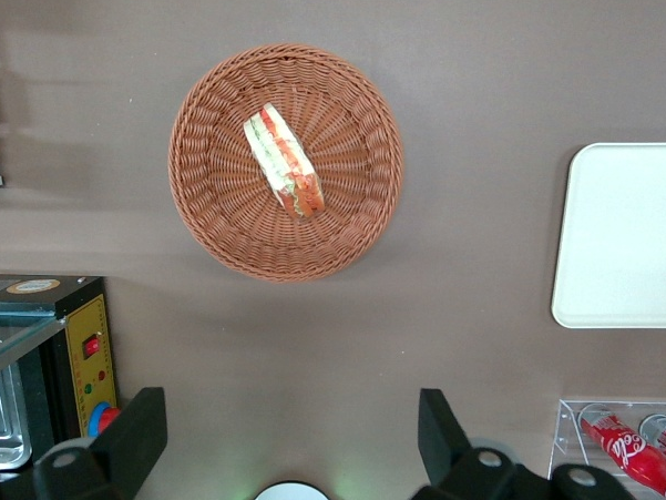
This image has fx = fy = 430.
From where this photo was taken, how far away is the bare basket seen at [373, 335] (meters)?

No bare basket in view, so I can't say.

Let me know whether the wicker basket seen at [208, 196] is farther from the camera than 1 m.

No.

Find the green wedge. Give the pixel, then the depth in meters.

I don't see the green wedge anywhere in the frame.

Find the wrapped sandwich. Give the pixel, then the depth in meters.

[283, 160], 0.484 m

